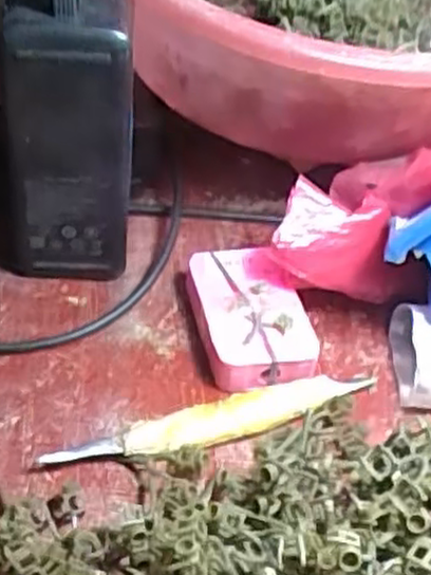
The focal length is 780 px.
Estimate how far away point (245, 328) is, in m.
0.347
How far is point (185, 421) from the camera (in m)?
0.322
